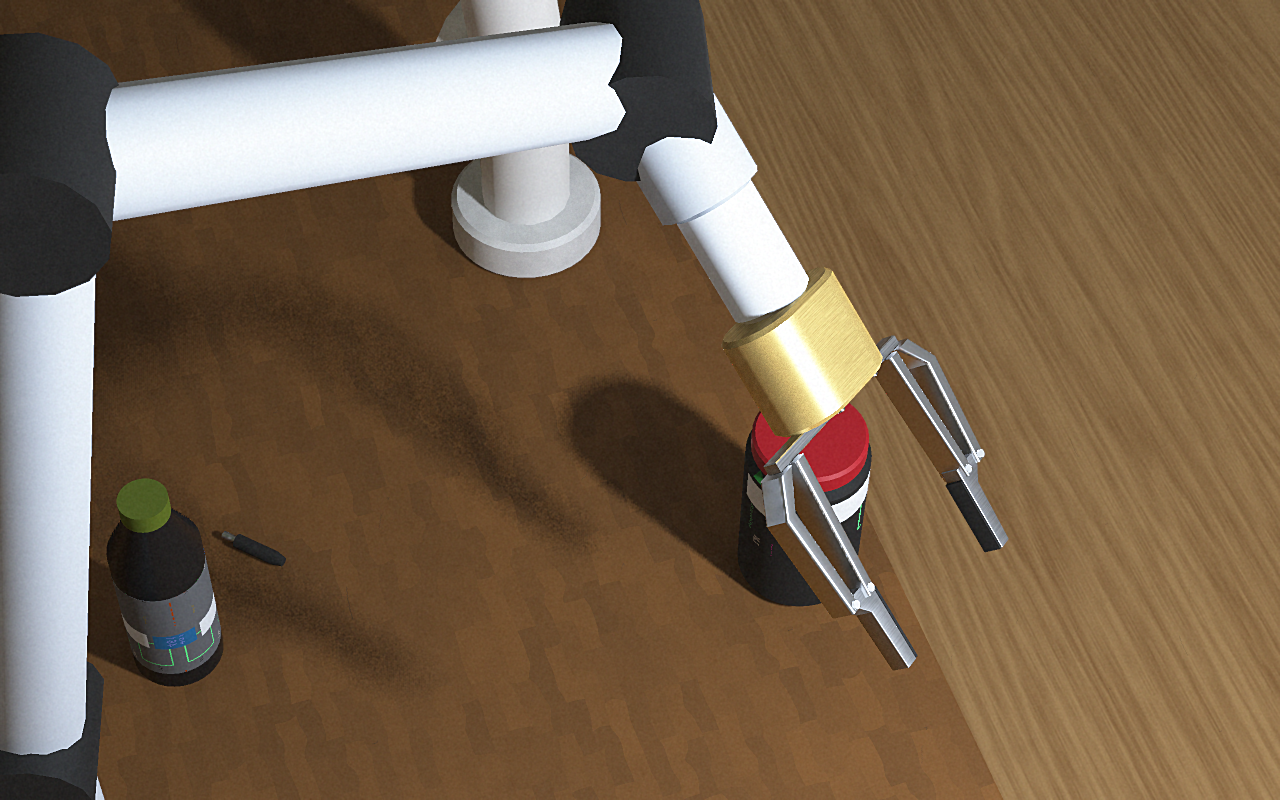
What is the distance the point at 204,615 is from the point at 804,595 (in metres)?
0.378

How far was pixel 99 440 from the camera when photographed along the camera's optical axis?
1.671 m

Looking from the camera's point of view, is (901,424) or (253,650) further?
(901,424)

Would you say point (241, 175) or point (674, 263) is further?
point (674, 263)

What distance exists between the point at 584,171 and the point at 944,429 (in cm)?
56.7

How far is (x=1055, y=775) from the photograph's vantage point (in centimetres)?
225.1

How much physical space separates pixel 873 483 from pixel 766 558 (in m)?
0.911

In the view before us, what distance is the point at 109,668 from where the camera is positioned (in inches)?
61.33

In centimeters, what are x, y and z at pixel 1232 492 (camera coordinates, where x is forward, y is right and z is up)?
(245.6, 59.0, -9.2)

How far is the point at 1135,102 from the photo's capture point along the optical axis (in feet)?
9.187

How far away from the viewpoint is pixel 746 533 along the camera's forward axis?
156.5 cm

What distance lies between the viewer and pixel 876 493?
2.449m

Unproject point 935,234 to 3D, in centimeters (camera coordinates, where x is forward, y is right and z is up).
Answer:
(266.9, 32.0, 17.9)

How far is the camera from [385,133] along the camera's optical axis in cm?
106.7

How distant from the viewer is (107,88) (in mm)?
987

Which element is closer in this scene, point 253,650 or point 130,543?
point 130,543

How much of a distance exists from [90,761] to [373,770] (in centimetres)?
25.2
